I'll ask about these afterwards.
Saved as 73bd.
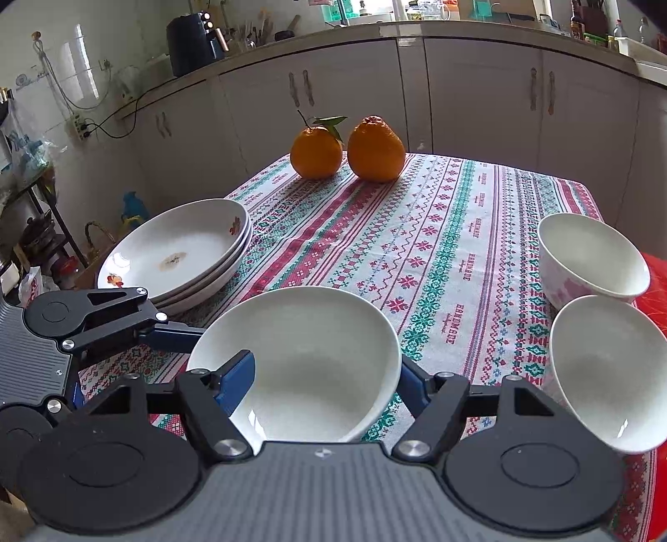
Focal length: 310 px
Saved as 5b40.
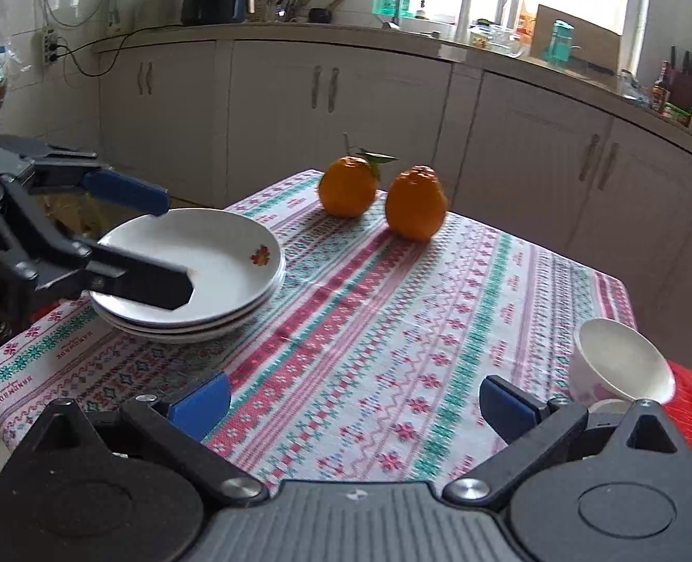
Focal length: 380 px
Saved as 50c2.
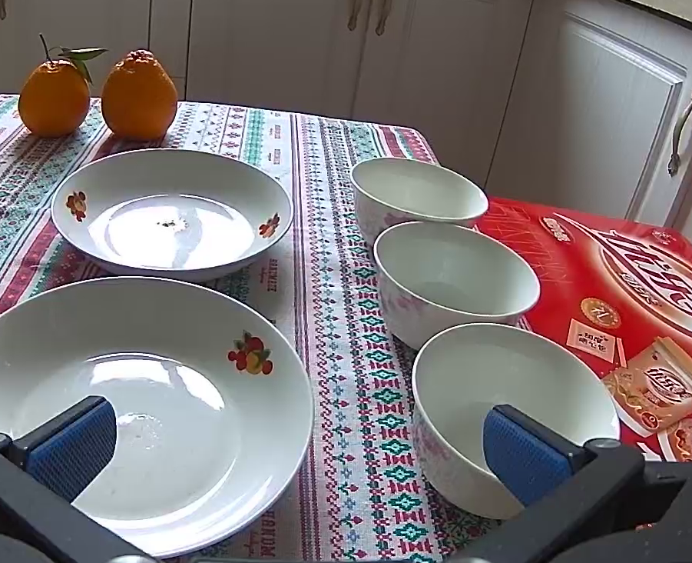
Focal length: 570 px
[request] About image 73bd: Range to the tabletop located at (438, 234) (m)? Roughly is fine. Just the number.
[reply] 0.31
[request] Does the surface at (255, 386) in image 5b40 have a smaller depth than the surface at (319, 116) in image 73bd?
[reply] yes
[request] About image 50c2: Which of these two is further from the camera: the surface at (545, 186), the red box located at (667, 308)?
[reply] surface at (545, 186)
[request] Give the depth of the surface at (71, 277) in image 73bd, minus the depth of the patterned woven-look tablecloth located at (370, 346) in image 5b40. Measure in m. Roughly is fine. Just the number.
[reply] 0.80
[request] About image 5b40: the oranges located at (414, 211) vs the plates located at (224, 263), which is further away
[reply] oranges
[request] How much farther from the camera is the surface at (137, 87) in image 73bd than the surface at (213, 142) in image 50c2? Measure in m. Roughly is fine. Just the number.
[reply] 0.71
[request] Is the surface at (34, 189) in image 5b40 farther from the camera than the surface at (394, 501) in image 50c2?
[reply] no
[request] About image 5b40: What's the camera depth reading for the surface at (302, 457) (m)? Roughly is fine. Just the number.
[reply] 0.23
